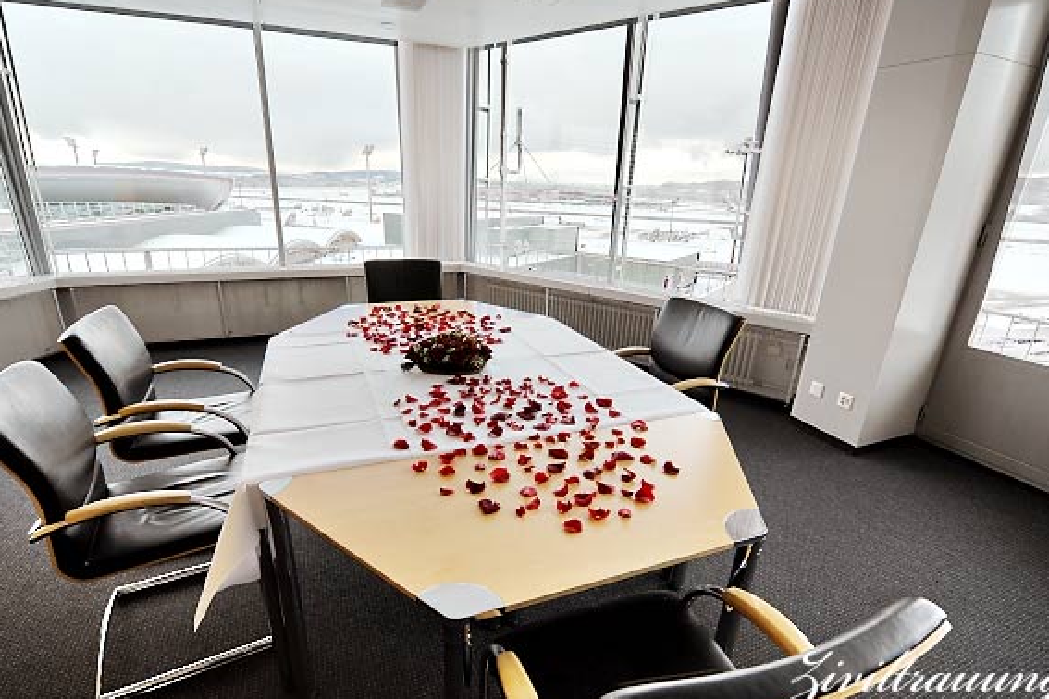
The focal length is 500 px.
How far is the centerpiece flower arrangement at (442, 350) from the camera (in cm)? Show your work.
Opposite edges: (404, 353), (492, 352)
True size ≈ 36.0 cm
Apparent size = sqrt((492 - 404)^2 + (353 - 352)^2) = 88 px
Depth = focal length * true size / apparent size = 500 * 36.0 / 88 = 204.5 cm
